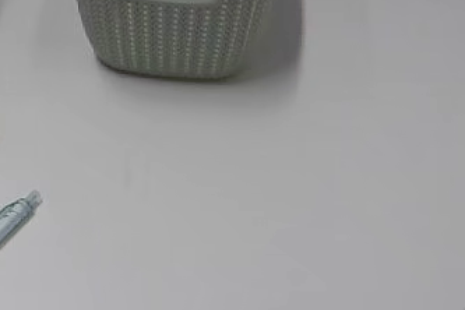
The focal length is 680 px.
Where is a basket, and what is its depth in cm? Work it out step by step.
Position in the image: (157, 21)
Edges: (80, 6), (268, 6)
Size in the image = 268 - 80 = 188 px
True size ~ 13.0 cm
Depth = focal length * true size / size in the image = 680 * 13.0 / 188 = 47.0 cm
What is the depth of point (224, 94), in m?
0.511
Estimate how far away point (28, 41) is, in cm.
54.0
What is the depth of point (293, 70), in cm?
52.9
